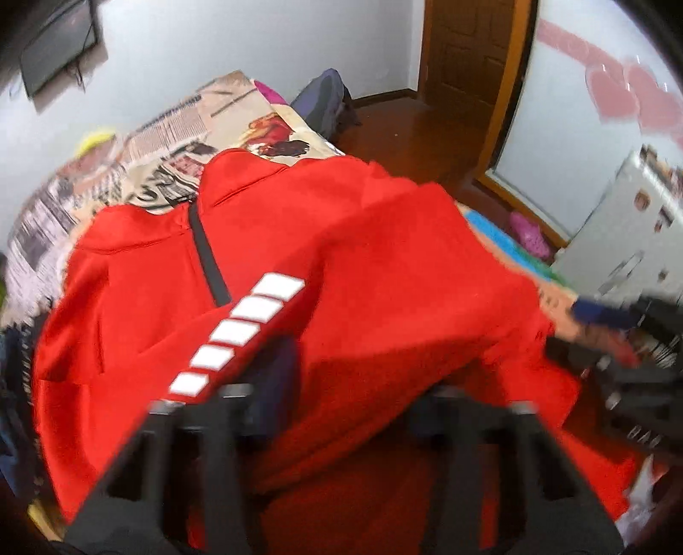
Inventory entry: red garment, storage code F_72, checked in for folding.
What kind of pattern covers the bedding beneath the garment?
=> It has a newspaper-style print with blocks of text and pictures.
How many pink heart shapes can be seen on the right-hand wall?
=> There are two pink heart shapes on it.
In the actual world, the point at 288,214 is how far from the point at 399,173 (inches)?
=> 42.9
So how far is the striped sleeve located at 239,331 from the point at 289,363 (inches)?
=> 0.9
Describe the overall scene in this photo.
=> A bright red garment is held up by dark grippers above a bed in a room. Behind it are pale walls, a brown door and a dark reddish-brown floor. Part of another dark mechanical device shows at the right edge.
farther from camera: the striped sleeve located at 239,331 or the point at 399,173?
=> point at 399,173
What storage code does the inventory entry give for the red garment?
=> F_72
